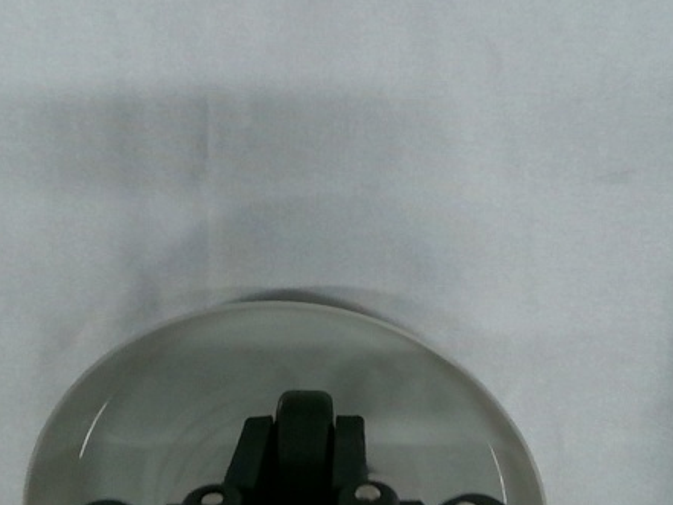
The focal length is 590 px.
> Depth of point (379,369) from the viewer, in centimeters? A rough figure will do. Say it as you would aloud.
twenty centimetres
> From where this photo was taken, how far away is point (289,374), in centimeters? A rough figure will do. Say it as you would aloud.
twenty centimetres
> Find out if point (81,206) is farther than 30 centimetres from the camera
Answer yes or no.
no
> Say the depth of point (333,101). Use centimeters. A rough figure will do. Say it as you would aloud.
eighteen centimetres
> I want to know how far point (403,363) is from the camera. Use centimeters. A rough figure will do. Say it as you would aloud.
nineteen centimetres
